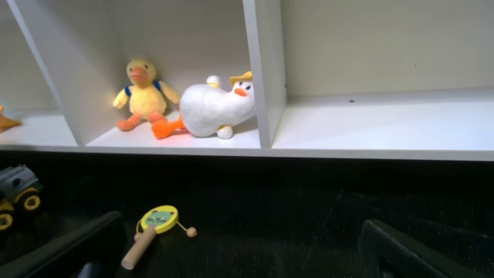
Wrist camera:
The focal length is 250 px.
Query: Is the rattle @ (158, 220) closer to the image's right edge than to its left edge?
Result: No
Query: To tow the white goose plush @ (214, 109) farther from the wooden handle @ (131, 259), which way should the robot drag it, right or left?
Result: Right
